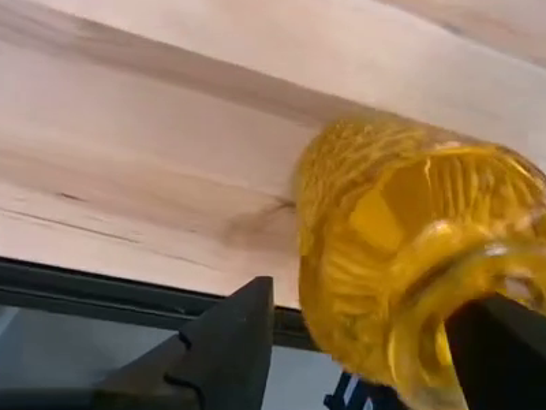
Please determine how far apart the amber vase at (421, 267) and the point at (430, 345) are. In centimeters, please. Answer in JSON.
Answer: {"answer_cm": 1.7}
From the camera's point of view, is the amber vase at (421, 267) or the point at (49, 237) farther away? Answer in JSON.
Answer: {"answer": "point at (49, 237)"}
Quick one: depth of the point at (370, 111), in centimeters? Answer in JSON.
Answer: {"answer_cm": 17.0}
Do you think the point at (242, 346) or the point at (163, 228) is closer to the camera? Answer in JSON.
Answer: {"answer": "point at (242, 346)"}
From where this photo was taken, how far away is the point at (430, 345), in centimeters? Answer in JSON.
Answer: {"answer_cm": 8.9}
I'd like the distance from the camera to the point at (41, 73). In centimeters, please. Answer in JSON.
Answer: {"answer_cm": 15.8}
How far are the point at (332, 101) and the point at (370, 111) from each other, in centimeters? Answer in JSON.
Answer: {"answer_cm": 1.6}
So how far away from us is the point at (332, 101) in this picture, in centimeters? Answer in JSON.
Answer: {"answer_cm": 16.7}
